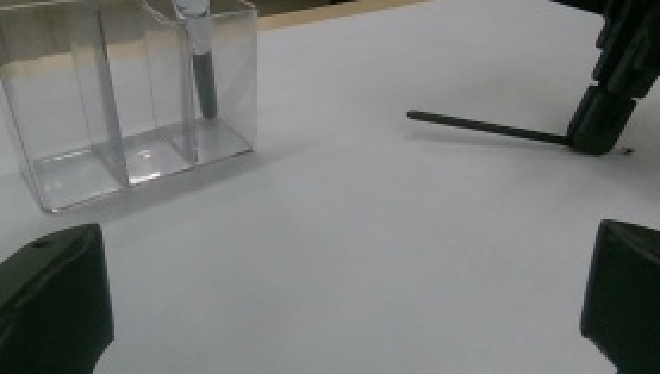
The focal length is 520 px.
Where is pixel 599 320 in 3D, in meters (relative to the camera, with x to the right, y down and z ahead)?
(0.046, 0.023, 0.090)

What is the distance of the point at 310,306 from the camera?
0.712ft

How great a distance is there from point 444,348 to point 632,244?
13.4 centimetres

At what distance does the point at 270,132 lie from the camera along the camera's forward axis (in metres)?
0.340

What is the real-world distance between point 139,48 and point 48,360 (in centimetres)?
19.8

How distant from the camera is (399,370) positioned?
0.194 metres

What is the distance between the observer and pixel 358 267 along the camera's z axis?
0.239m

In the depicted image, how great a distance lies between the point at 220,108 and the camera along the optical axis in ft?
0.933

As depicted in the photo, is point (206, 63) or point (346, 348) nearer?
point (346, 348)

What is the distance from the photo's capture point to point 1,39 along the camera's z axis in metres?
0.202

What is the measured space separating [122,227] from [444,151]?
7.91 inches

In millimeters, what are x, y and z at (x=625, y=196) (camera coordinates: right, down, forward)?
(170, 6, 309)

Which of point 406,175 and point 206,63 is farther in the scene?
point 406,175

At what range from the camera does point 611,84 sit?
0.321m

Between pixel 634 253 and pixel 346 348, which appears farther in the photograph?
pixel 346 348

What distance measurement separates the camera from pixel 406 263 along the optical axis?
0.245 metres

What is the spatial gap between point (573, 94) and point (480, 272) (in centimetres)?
25.3

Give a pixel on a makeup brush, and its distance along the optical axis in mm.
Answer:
[194,25], 250 mm
